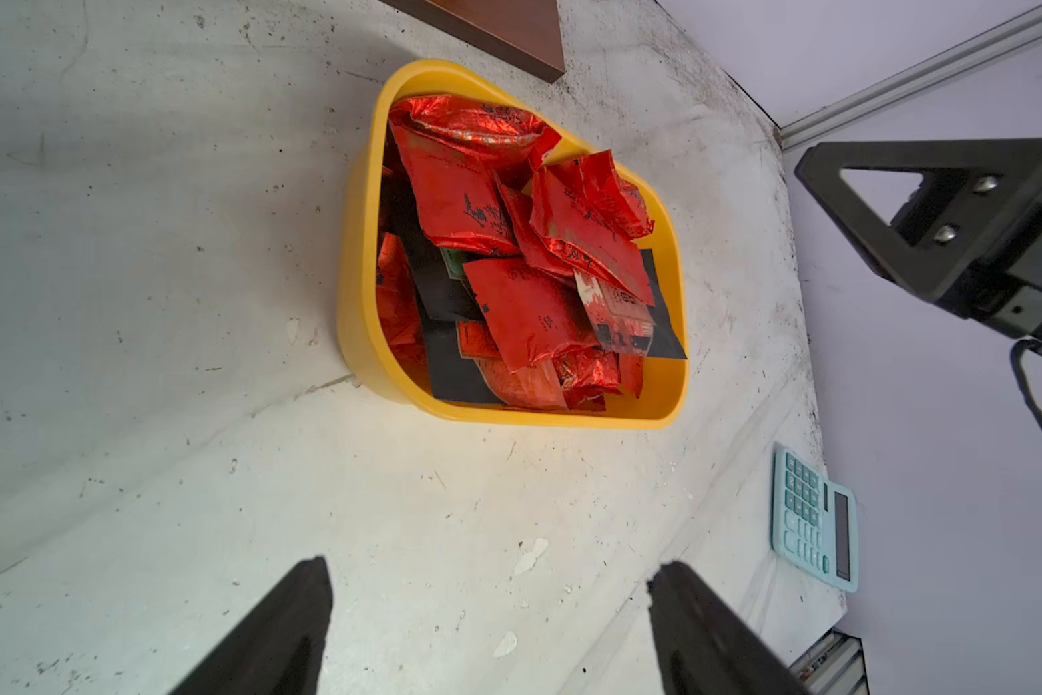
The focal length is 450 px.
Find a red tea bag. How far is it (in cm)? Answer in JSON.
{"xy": [532, 311], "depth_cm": 22.6}
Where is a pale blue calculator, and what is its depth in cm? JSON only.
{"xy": [812, 506], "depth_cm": 55.2}
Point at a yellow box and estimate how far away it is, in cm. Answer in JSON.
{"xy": [425, 77], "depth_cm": 21.2}
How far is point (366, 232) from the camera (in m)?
0.18
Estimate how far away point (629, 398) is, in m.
0.30
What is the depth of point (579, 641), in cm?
30.3
